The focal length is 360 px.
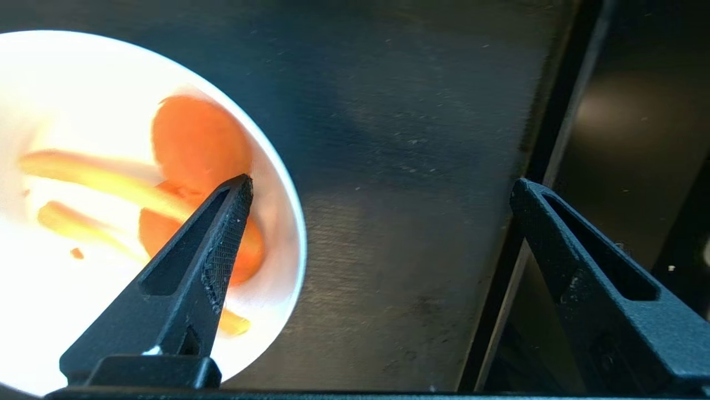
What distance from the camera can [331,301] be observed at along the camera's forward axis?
169 mm

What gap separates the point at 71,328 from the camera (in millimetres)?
130

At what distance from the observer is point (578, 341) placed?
84mm

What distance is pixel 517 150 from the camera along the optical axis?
6.05 inches

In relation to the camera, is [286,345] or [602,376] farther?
[286,345]

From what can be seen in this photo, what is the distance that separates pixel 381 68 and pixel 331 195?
0.054m

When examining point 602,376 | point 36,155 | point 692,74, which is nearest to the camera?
point 602,376

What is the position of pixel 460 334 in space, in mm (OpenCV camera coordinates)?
(53, 68, 183)

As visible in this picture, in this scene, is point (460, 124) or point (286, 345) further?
point (286, 345)

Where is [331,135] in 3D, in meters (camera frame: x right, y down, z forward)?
(-0.010, -0.027, 0.143)

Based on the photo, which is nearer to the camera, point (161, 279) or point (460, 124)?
point (161, 279)

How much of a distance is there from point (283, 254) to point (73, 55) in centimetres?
8.2

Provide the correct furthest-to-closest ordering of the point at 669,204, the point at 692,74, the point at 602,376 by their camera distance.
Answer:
1. the point at 669,204
2. the point at 692,74
3. the point at 602,376

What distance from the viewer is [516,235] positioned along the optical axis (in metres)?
0.164

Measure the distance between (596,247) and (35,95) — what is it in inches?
6.62

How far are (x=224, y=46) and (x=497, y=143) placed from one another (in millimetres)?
115

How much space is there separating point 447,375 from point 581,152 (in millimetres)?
130

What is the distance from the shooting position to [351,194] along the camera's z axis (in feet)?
0.500

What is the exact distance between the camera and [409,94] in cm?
14.1

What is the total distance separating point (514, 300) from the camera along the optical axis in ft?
0.600

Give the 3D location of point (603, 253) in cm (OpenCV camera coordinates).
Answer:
(6.0, 1.2, 8.6)

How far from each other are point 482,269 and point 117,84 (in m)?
0.165

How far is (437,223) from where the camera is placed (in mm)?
161
